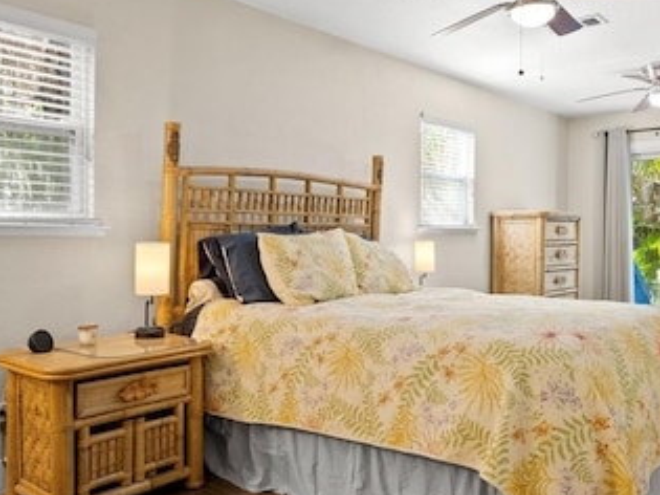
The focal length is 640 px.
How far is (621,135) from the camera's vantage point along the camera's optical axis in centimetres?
679

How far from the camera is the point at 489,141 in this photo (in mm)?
6025

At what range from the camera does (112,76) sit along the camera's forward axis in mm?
3340

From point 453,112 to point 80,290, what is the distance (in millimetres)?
3543

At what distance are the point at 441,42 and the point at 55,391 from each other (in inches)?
133

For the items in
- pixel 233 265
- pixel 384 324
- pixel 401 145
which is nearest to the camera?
pixel 384 324

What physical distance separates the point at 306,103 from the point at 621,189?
13.6 feet

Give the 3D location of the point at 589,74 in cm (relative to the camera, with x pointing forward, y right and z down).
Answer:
(523, 216, -143)

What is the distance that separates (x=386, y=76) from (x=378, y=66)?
0.38ft

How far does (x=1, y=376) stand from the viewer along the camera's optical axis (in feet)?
9.73

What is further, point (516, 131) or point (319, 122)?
point (516, 131)

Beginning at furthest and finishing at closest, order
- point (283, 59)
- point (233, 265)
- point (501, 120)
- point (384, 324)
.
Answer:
point (501, 120)
point (283, 59)
point (233, 265)
point (384, 324)

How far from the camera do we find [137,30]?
3.46 metres

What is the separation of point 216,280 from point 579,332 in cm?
188

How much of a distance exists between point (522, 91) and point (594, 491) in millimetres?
4746

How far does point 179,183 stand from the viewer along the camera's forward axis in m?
3.46

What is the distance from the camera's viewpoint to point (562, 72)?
5.22m

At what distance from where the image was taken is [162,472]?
2.81 metres

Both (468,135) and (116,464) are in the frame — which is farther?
(468,135)

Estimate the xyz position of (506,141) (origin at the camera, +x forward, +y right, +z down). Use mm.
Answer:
(6271, 1750, -1042)

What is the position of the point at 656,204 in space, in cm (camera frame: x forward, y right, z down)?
(688, 362, -47)

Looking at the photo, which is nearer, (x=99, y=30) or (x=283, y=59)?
(x=99, y=30)

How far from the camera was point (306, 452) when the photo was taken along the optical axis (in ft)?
8.78
